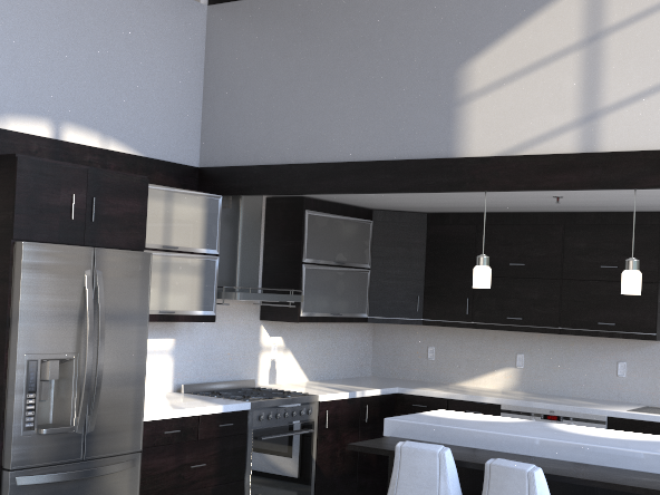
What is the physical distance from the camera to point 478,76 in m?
5.57

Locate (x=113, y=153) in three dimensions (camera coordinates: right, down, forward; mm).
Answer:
(-1314, -570, 6071)

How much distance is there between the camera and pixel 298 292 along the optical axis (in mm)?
7114

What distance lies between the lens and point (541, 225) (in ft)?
24.3

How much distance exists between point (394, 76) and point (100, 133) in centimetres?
179

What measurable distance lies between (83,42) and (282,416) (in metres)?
2.63

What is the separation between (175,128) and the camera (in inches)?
258

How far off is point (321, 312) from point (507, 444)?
2.83 m

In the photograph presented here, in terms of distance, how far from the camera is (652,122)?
4981 millimetres

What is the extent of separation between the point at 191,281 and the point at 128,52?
146 cm

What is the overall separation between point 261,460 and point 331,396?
2.73 ft

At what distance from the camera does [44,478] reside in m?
4.82

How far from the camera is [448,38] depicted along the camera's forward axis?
569cm

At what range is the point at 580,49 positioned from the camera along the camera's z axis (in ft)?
17.2

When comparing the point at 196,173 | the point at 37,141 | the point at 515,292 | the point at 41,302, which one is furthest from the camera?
the point at 515,292

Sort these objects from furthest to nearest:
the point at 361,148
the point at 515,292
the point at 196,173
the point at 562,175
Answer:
the point at 515,292 > the point at 196,173 > the point at 361,148 > the point at 562,175

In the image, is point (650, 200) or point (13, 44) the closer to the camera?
point (13, 44)

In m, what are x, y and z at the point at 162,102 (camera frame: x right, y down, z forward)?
(-1.08, -0.94, 6.44)

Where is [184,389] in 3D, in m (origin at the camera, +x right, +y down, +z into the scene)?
(-0.95, 0.93, 6.51)

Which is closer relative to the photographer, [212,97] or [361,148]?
[361,148]

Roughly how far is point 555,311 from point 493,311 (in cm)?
51

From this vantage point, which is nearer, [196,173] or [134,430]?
[134,430]

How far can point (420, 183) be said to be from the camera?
5.70m
